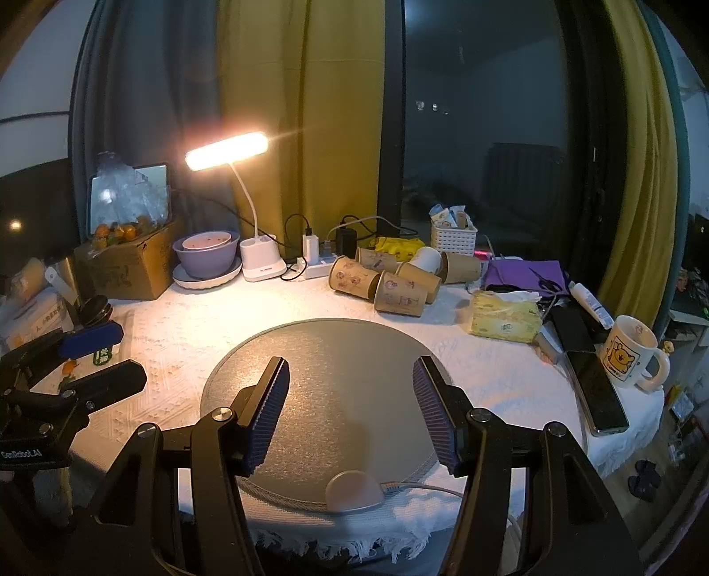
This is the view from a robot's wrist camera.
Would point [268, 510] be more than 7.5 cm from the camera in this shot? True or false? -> True.
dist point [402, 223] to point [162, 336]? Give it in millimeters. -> About 632 mm.
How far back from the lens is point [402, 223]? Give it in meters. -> I'd estimate 0.724 m.
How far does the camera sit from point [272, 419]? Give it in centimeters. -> It's about 9.1 cm away.
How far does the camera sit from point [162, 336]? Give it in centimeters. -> 38.3 cm, roughly.
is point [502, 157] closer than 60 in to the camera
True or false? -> True.
